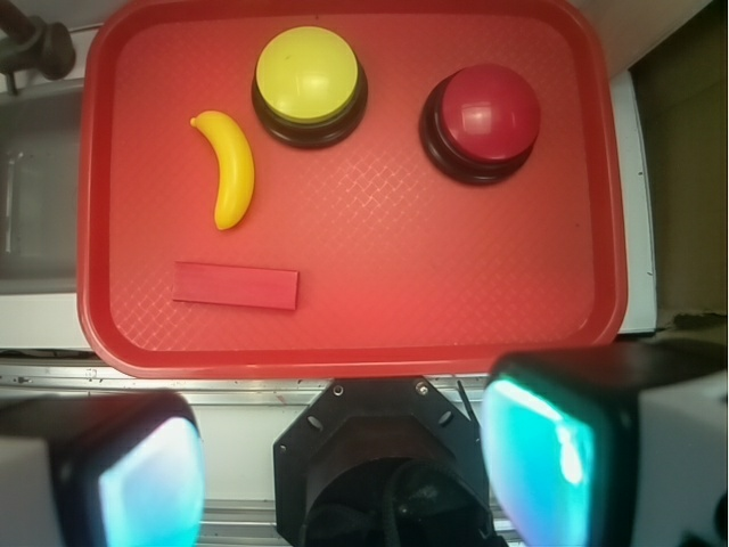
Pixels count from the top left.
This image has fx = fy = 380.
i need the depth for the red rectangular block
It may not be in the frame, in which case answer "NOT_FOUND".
0.276m
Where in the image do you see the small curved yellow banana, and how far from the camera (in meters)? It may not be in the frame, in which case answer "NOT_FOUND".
230,170, 0.268m
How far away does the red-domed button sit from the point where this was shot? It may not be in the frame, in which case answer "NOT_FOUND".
0.256m
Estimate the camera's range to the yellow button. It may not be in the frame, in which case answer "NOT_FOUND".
0.251m
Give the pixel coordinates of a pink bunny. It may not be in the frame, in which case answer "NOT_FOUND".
NOT_FOUND
